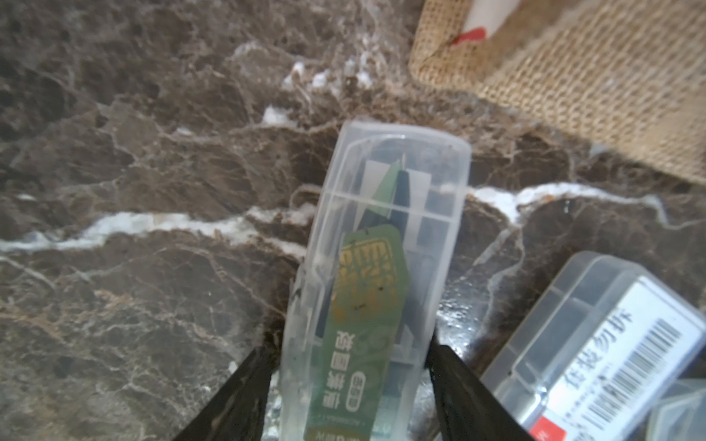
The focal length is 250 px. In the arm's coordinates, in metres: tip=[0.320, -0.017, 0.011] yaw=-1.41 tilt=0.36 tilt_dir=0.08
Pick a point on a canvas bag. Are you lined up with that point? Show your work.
Canvas bag: at (591, 95)
Going straight down, the gripper lands at: (350, 360)
Gap right in the image ≈ 0.064 m
Gap up in the image ≈ 0.084 m
Image right, in the arm's axes = (cos(yaw), sin(yaw)) = (cos(-1.41), sin(-1.41)) = (0.160, -0.987)
Image up, in the arm's axes = (-sin(yaw), cos(yaw)) = (0.987, 0.160)
Move = gap right * image right + gap up * image up = 0.064 * (0.160, -0.987) + 0.084 * (0.987, 0.160) = (0.093, -0.050) m
Goal = tip + move = (0.320, -0.017) + (0.093, -0.050) = (0.413, -0.067) m
Length of the move = sqrt(0.093^2 + (-0.050)^2) = 0.106 m
Lined up (within 0.02 m)? 0.106 >= 0.02, so no
